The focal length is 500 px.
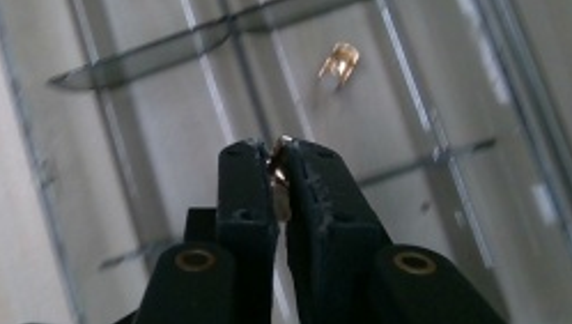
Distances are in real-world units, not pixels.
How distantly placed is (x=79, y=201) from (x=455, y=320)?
144mm

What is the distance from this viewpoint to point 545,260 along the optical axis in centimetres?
17.0

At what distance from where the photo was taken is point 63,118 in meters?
0.17

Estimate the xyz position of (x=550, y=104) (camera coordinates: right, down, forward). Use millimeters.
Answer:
(84, -19, 171)

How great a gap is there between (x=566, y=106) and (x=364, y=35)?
68mm

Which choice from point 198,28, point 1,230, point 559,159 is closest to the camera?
point 559,159

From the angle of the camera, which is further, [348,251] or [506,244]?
[506,244]

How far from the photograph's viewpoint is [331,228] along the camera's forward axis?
0.240 ft

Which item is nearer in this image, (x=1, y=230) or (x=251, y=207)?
(x=251, y=207)

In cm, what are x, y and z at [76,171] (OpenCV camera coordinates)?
(-7.4, 0.3, 17.0)

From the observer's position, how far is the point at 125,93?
0.560 ft

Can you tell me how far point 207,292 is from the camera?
63 mm

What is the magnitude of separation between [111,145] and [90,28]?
1.71 inches

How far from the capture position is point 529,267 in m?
0.17

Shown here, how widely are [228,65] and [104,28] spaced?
0.156ft

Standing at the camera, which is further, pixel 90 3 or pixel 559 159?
pixel 90 3

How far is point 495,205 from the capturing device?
170 mm

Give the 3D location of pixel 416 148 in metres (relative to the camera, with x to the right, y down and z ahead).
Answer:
(0.042, -0.005, 0.170)

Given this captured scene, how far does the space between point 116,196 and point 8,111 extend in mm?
52

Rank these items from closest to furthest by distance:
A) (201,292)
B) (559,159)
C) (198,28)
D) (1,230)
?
(201,292)
(559,159)
(198,28)
(1,230)

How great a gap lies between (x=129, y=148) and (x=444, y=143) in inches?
4.17

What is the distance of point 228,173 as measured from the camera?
0.288 feet

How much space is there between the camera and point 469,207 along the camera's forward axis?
0.17m
